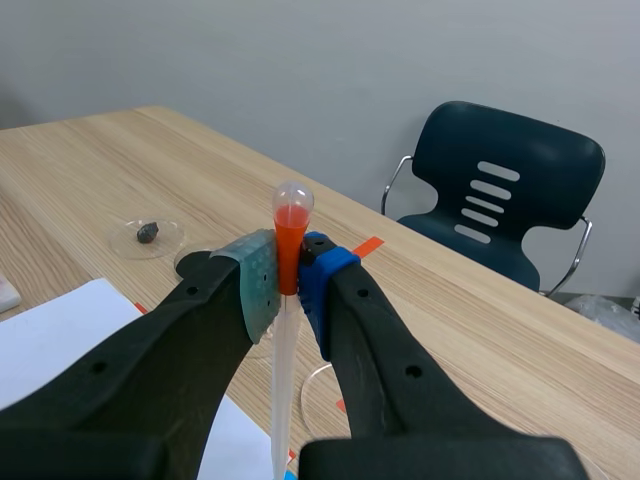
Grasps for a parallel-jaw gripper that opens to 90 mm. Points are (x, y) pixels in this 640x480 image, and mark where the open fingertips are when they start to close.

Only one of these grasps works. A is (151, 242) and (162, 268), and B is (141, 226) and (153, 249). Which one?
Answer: B

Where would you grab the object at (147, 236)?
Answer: [[136, 249], [163, 224]]

